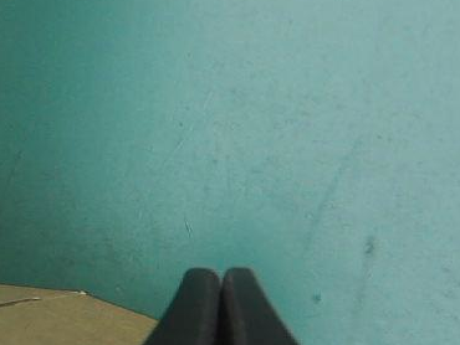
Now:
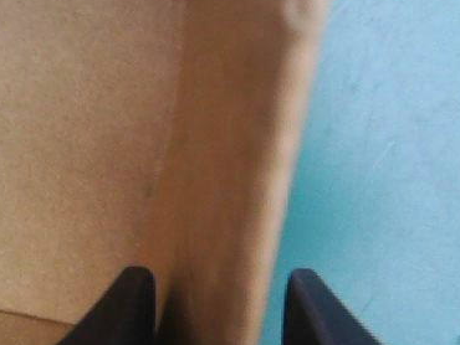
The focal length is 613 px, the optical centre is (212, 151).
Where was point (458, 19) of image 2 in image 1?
[263, 111]
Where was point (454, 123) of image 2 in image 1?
[277, 168]
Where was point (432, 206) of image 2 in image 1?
[277, 220]
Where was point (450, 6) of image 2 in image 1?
[257, 105]
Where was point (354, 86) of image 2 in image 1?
[215, 159]
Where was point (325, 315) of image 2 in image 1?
on the gripper
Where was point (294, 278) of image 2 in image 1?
on the gripper
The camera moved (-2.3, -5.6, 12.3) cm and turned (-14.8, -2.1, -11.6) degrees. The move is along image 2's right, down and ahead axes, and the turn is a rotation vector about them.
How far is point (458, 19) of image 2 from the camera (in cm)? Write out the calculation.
In image 1: (263, 111)
Lens distortion: small
Without the rotation = (263, 111) rotated by (14.8, 2.1, 11.6) degrees = (313, -39)
Shift in x = 313 − 458 = -145 px
Pixels from centre = 313 − 212 = 101 px
Depth = (focal length × move right − pixels from centre × move ahead) / shift = (613 × (-2.3) − 101 × 12.3) / (-145) = (-1409.9 − 1242.3) / (-145) = -2652.2 / (-145) = 18.3 cm
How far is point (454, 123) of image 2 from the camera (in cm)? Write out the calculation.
In image 1: (277, 168)
Lens distortion: small
Without the rotation = (277, 168) rotated by (14.8, 2.1, 11.6) degrees = (313, 24)
Shift in x = 313 − 454 = -141 px
Pixels from centre = 313 − 212 = 101 px
Depth = (focal length × move right − pixels from centre × move ahead) / shift = (613 × (-2.3) − 101 × 12.3) / (-141) = (-1409.9 − 1242.3) / (-141) = -2652.2 / (-141) = 18.8 cm
